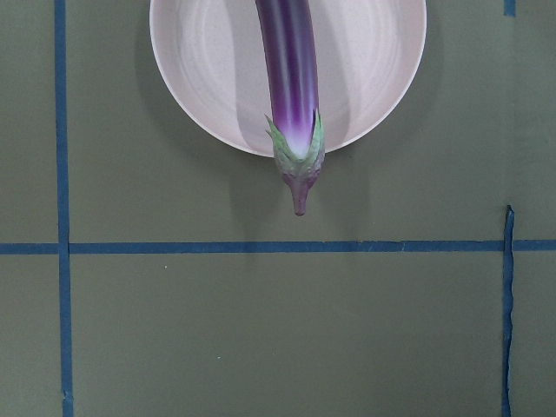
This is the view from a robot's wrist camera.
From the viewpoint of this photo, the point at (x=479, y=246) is 36.6 cm away.
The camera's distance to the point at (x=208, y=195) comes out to 36.6 cm.
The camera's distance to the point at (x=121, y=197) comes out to 36.7 cm.
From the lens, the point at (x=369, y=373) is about 37.0 cm away.
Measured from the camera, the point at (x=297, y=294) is 36.9 cm away.
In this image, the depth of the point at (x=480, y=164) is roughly 36.4 cm.
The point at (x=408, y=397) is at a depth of 37.1 cm.
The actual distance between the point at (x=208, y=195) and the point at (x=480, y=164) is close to 24.8 cm.
